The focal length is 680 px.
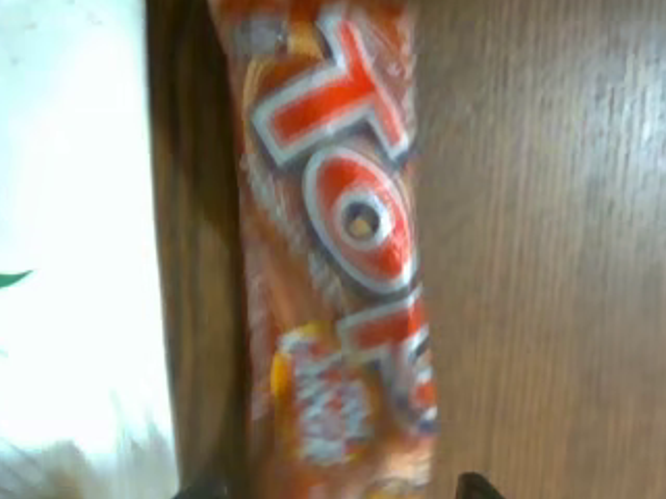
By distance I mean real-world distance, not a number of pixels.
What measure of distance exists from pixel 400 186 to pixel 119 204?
5.6 centimetres

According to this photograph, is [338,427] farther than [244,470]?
No

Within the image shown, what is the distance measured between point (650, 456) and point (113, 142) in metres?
0.166

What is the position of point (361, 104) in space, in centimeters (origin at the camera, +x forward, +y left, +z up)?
(13.7, -0.6, 2.9)

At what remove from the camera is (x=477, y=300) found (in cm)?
17.8

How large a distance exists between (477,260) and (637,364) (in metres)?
0.056

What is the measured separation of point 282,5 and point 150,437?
3.52 inches

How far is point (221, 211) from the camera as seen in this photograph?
166mm

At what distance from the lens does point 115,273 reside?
123 millimetres

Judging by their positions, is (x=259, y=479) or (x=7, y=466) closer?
(x=7, y=466)

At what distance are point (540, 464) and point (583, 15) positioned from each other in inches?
4.77

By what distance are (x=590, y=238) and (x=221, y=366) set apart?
10.3 centimetres

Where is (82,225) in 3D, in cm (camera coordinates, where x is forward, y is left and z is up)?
(11.8, 4.4, 0.4)

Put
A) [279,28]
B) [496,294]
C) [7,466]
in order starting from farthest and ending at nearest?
[496,294] → [279,28] → [7,466]

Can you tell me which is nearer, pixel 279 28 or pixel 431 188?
pixel 279 28

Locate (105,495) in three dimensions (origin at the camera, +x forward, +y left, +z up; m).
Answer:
(0.122, 0.041, -0.045)

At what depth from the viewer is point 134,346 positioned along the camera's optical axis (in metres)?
0.127

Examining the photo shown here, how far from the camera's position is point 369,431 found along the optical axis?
0.148 m

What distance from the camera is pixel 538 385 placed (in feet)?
0.601

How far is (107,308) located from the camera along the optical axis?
0.396ft

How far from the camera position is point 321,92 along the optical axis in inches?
5.37

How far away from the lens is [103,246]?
121 mm

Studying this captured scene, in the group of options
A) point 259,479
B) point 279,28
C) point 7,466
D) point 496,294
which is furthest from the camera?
point 496,294
